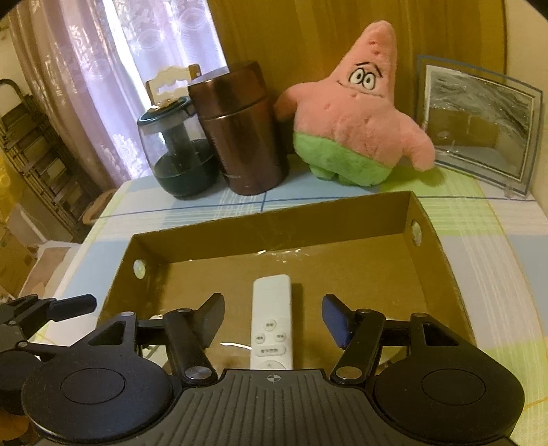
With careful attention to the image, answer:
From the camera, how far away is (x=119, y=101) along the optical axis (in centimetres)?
115.9

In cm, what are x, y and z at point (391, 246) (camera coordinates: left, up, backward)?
(-13.4, -1.0, -27.0)

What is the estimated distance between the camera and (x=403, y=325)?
8.2cm

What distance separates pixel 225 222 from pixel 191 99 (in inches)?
7.69

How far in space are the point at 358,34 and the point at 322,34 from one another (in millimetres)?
54

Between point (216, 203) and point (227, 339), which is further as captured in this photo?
point (216, 203)

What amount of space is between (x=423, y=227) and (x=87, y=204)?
228.5 cm

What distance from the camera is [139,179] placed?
53.8 centimetres

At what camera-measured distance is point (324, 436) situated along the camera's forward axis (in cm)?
3.7

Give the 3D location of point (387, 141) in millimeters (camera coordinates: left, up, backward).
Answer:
(-140, 117, -278)

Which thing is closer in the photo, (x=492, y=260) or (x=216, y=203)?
(x=492, y=260)

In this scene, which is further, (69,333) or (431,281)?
(69,333)

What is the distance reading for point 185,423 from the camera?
1.55 inches

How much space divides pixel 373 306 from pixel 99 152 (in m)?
1.920

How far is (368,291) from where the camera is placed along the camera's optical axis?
9.55 inches

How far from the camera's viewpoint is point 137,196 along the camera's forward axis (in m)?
0.489

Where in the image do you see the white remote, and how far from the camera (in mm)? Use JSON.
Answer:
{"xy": [272, 325], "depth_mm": 224}

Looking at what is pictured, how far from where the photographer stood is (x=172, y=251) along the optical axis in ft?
1.024
